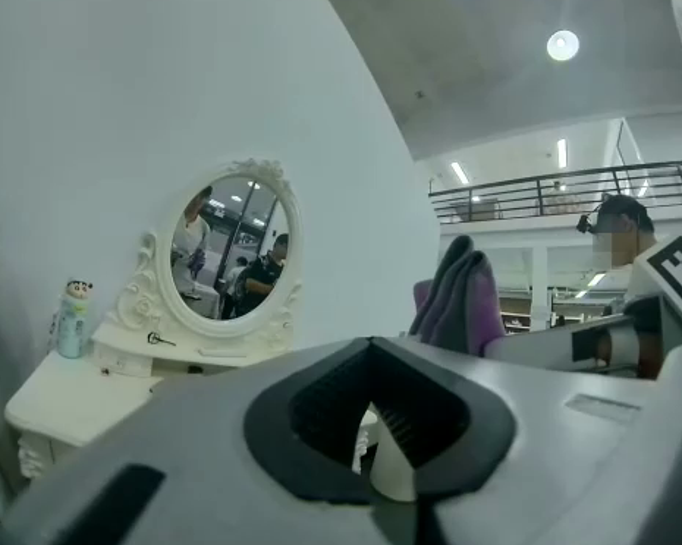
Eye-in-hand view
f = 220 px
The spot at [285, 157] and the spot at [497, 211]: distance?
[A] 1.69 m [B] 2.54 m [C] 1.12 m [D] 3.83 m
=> D
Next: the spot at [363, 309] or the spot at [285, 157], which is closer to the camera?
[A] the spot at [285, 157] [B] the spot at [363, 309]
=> A
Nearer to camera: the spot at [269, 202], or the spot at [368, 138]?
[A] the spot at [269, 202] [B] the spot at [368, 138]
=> A
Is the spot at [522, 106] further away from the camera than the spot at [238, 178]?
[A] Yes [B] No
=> A
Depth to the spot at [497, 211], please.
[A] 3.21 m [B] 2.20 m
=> A
